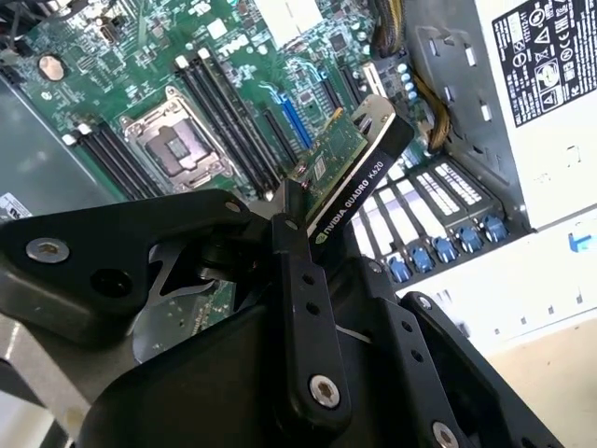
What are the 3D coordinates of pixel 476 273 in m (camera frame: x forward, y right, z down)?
(0.272, 0.132, 0.037)

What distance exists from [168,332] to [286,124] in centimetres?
23.7

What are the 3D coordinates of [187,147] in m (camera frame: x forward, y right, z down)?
(0.367, -0.110, -0.075)

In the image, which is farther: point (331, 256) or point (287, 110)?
point (287, 110)

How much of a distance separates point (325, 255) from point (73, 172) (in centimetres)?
31.8

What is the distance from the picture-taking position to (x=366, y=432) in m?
0.066

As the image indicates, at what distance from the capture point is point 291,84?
0.342m

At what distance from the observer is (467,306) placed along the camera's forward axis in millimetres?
519

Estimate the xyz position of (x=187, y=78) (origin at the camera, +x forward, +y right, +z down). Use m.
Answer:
(0.334, -0.101, -0.131)

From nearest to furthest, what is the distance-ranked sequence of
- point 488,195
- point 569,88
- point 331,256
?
point 331,256 < point 569,88 < point 488,195

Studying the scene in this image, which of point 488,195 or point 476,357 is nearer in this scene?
point 476,357

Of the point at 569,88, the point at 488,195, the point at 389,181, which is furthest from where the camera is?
the point at 389,181

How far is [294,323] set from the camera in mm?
74

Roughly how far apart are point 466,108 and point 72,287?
0.288 metres

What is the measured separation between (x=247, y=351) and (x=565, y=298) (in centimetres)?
60.6

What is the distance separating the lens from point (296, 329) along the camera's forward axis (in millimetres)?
72

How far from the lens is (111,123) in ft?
1.159

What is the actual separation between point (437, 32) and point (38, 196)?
0.337 metres

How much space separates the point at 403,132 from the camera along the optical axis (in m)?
0.124

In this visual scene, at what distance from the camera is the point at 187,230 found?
9.4cm

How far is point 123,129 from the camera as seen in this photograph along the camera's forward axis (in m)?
0.356

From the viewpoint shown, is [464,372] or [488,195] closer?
[464,372]

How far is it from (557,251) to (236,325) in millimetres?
541
